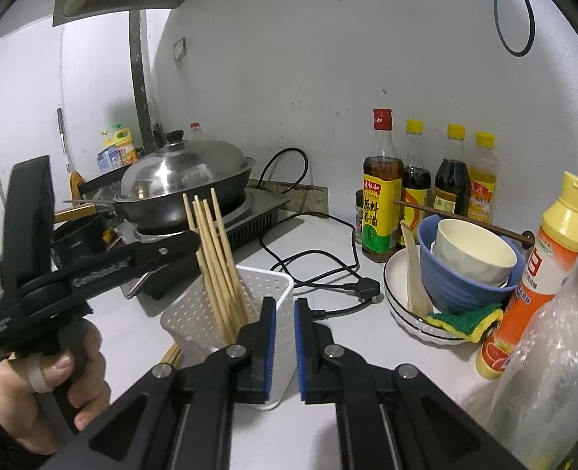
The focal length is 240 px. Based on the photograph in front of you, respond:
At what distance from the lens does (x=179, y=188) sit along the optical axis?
1.231 ft

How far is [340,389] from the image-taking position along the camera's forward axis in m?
0.065

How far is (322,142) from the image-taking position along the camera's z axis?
527 millimetres

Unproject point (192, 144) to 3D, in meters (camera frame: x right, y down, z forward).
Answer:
(-0.194, -0.183, 0.434)

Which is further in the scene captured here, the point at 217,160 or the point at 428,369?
the point at 217,160

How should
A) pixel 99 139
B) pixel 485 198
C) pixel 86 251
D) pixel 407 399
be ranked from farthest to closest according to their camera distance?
pixel 99 139
pixel 86 251
pixel 485 198
pixel 407 399

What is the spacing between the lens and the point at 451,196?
1.039 ft

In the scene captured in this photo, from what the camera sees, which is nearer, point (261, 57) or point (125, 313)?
point (125, 313)

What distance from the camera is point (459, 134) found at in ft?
0.923

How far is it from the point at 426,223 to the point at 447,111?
0.229 m

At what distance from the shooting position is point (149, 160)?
39.5 cm

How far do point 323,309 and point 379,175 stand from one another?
219mm

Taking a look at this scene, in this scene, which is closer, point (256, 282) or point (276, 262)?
point (256, 282)

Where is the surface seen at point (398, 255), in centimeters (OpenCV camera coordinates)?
(16.8, 3.1, 34.2)

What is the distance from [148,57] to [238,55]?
0.748 metres

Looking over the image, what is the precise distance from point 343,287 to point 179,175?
330 mm

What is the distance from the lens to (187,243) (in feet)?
0.583

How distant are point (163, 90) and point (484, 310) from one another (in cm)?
127.8

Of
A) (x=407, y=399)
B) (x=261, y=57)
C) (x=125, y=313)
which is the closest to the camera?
(x=407, y=399)

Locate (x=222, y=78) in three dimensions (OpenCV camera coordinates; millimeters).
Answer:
(-206, -495, 619)

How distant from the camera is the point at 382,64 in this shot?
0.353 m

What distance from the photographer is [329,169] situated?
0.549 meters

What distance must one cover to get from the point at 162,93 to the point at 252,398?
1.232 meters
